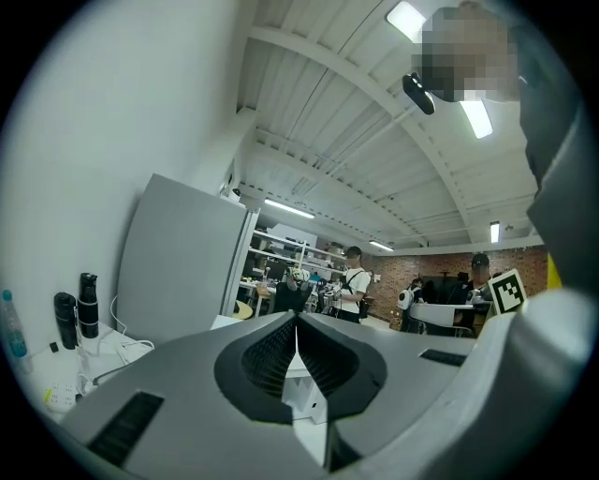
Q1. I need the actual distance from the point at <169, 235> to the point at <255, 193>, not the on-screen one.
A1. Approximately 3.24 metres

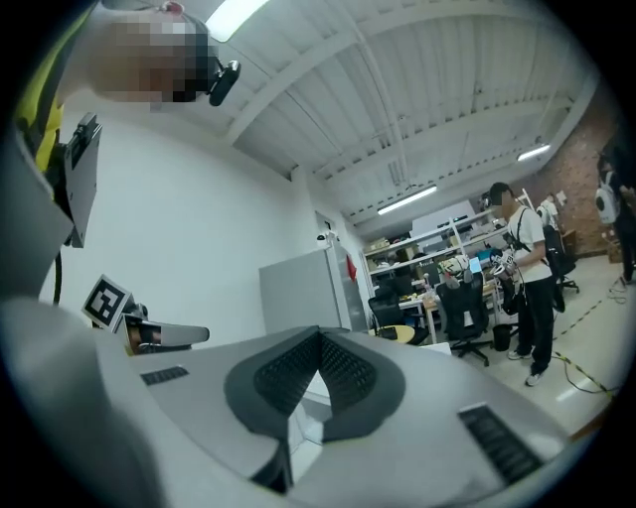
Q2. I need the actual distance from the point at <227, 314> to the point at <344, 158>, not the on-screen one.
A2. Approximately 2.25 metres

